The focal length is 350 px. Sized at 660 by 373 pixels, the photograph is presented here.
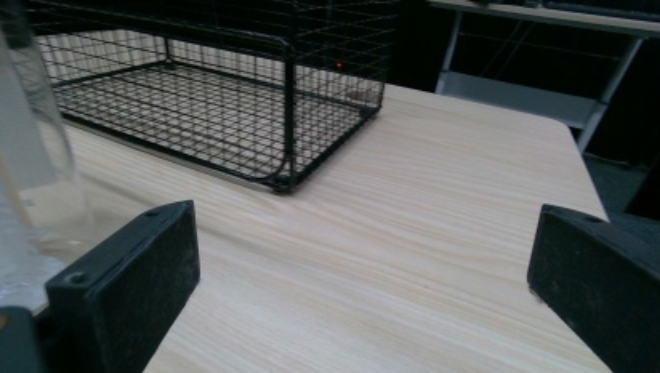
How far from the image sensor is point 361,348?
0.16 meters

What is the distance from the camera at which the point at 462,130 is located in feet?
1.29

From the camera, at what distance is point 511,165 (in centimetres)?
32.9

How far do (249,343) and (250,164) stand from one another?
0.16m

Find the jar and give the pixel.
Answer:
(24,156)

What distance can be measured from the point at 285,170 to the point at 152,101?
0.20 meters

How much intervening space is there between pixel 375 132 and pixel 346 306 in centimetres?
22.8

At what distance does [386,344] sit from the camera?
0.16m

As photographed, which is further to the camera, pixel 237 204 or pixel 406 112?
pixel 406 112

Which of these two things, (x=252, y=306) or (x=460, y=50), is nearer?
(x=252, y=306)

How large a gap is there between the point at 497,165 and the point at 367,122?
0.14m

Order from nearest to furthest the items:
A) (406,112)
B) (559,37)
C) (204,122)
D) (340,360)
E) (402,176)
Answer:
(340,360) → (402,176) → (204,122) → (406,112) → (559,37)

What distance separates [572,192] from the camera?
0.976 feet

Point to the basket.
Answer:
[221,92]

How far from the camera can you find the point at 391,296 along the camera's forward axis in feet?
0.60

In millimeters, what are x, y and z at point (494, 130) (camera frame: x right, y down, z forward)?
(190, -65, 402)

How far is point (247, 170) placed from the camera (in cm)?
27.7

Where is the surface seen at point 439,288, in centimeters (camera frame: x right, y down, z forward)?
(6.1, 5.7, 19.2)

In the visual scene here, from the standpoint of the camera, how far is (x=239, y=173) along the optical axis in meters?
0.25
